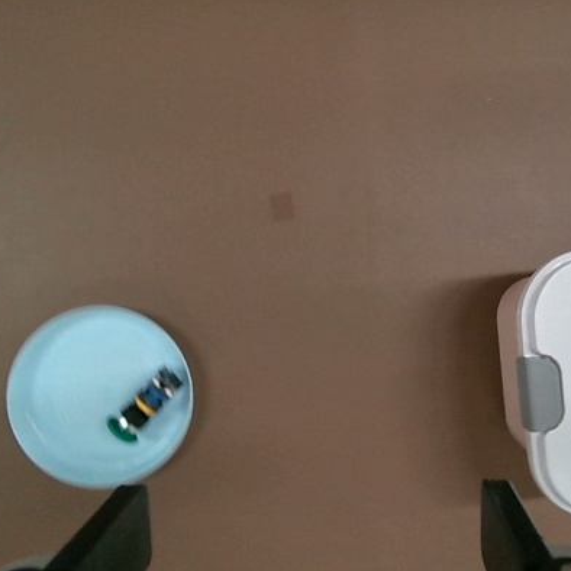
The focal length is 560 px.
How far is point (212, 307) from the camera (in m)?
0.604
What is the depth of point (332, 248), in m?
0.617
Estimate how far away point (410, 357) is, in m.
0.626
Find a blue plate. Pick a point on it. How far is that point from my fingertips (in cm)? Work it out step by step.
Where the fingertips would meet: at (318, 490), depth: about 16.4 cm
Blue plate: at (52, 412), depth: about 58.4 cm
Ahead = object depth - fingertip depth = 58.4 - 16.4 = 42.0 cm
Right of the fingertips: about -30.5 cm
Down from the fingertips: about 7.8 cm
Total distance = sqrt(ahead^2 + right^2 + down^2) = sqrt(42.0^2 + (-30.5)^2 + 7.8^2) = 52.5 cm
